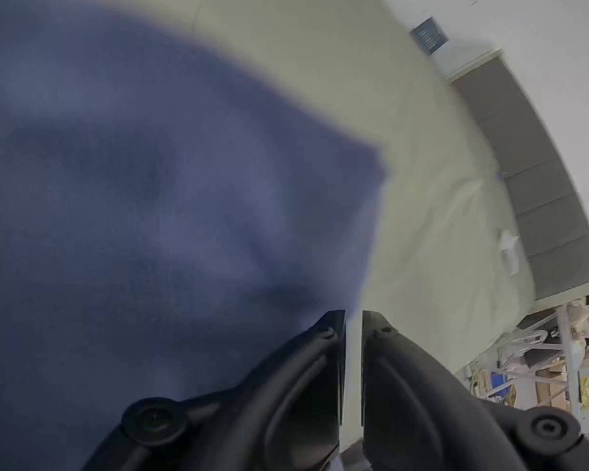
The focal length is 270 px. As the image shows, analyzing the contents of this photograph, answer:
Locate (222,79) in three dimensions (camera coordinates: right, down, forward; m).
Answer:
(-0.055, -0.104, 0.165)

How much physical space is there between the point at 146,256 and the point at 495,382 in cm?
201.4

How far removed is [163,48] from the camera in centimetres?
13.8

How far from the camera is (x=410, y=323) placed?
0.23 metres

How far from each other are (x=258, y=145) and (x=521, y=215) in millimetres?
1015

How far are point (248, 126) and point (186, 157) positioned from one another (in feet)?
0.17

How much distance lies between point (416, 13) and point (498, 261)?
3.477 ft

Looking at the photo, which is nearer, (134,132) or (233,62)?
(134,132)

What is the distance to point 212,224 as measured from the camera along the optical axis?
144mm

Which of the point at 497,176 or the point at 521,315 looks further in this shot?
the point at 497,176

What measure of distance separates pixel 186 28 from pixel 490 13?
1378 millimetres

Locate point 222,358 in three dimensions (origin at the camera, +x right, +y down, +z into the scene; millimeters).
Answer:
(-38, 61, 126)

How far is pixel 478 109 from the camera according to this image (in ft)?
3.03

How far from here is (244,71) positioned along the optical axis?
7.04 inches

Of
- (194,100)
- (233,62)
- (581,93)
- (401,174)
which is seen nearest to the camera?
(194,100)

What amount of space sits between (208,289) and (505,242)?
774 millimetres

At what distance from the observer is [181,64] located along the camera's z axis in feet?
0.48

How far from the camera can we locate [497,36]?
2.660ft

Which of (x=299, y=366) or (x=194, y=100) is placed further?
(x=194, y=100)

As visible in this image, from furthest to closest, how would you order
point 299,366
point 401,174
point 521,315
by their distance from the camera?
point 521,315
point 401,174
point 299,366

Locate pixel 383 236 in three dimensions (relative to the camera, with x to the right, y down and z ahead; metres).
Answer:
(0.080, 0.002, 0.239)

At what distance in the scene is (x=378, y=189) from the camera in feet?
0.84

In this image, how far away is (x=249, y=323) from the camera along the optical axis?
14.0cm
